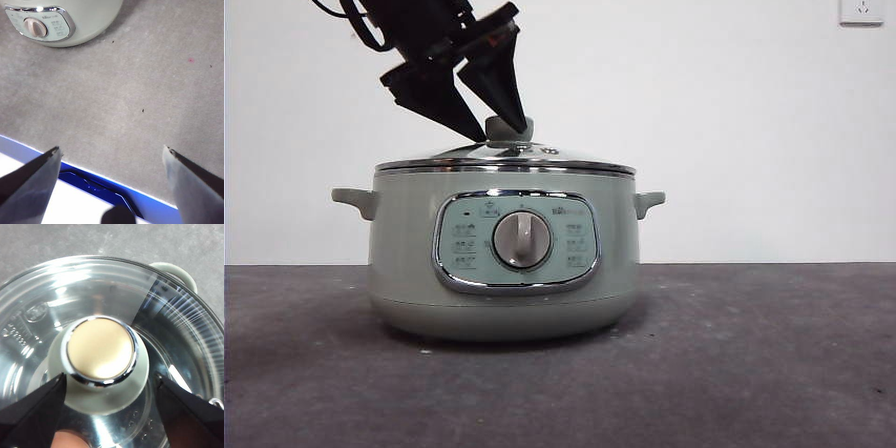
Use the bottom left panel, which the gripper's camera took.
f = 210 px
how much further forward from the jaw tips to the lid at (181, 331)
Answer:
Around 9.3 cm to go.
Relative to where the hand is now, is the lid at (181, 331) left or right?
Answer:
I'm going with right.
